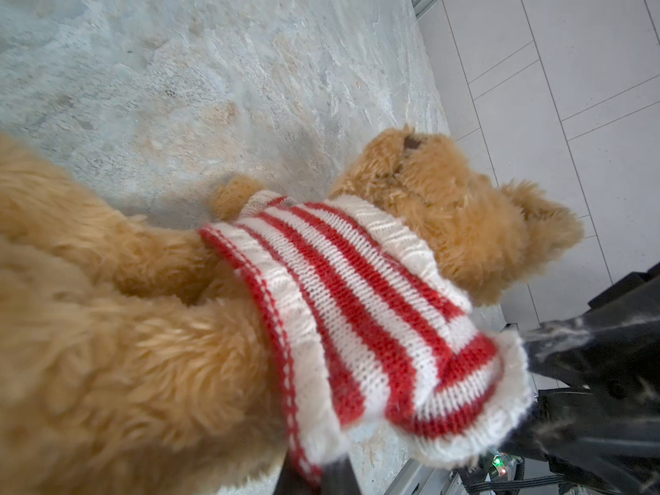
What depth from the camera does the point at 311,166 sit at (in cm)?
27.4

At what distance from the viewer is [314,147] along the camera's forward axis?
28.5 centimetres

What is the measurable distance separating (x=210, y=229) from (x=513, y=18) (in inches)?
30.59

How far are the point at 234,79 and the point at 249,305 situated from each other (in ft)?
0.695

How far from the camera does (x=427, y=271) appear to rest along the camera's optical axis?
11.1 centimetres

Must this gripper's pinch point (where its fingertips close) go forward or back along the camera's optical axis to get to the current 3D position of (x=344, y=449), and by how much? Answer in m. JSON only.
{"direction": "back", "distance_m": 0.022}

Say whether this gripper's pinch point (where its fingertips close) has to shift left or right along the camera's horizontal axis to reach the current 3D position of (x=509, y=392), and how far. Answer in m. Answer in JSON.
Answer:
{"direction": "right", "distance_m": 0.064}

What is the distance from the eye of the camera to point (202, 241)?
0.372 ft

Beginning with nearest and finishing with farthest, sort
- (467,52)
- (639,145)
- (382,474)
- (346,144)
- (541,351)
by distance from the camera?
(541,351), (382,474), (346,144), (639,145), (467,52)

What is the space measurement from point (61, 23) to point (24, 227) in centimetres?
14.8

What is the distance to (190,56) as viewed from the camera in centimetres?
20.8

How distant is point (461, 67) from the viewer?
26.58 inches

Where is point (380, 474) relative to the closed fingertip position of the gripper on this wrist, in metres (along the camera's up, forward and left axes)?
(-0.131, 0.145, -0.051)

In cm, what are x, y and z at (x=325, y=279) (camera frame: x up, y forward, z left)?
(-1.2, 10.1, 0.2)

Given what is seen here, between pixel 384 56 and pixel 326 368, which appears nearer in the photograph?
pixel 326 368

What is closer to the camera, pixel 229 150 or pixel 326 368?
pixel 326 368

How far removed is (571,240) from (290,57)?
0.284 metres

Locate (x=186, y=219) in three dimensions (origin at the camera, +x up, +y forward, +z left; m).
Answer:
(0.016, 0.173, 0.092)

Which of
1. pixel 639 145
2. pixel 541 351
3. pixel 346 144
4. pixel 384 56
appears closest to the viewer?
pixel 541 351

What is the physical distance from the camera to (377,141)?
0.521 ft

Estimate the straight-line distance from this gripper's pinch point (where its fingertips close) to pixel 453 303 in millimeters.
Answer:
66

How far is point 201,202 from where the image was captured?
0.183 m

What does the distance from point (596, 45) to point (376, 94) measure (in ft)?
1.451

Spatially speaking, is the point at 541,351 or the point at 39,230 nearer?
the point at 39,230

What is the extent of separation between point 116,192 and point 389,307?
0.514 ft

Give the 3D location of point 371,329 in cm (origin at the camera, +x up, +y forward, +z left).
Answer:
(-2.6, 9.1, -1.4)

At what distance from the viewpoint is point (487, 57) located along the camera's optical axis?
25.28 inches
